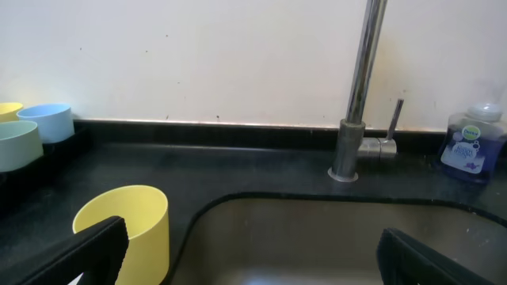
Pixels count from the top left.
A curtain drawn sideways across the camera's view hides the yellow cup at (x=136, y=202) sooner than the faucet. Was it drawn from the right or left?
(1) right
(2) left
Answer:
(2)
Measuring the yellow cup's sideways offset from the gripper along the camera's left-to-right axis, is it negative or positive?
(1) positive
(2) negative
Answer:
(2)
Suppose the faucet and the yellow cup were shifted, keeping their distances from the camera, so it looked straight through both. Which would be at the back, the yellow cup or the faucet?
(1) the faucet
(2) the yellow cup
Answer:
(1)
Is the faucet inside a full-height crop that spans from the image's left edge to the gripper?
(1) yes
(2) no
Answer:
(2)
